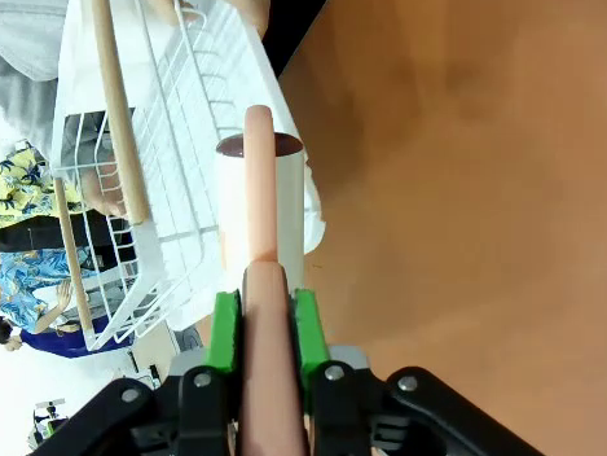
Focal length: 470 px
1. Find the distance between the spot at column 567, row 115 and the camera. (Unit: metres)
0.294 metres
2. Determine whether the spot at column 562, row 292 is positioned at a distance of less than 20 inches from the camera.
yes
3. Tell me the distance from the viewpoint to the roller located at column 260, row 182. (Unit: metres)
0.194 metres
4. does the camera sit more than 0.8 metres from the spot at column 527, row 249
no
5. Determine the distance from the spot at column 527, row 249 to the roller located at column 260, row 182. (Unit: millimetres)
255 millimetres
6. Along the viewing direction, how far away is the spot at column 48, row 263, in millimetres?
1982 millimetres
